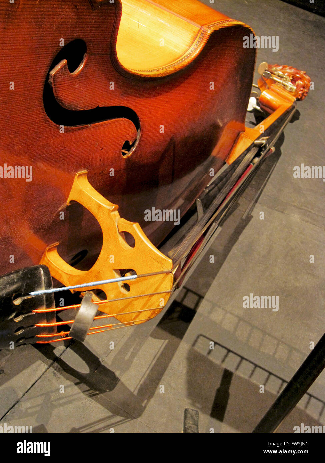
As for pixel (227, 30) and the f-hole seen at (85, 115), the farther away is pixel (227, 30).
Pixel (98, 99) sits 1.04 metres from the camera.
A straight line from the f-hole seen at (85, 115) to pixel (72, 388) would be 0.58 metres long.
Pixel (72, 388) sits 1.30 metres from the camera.
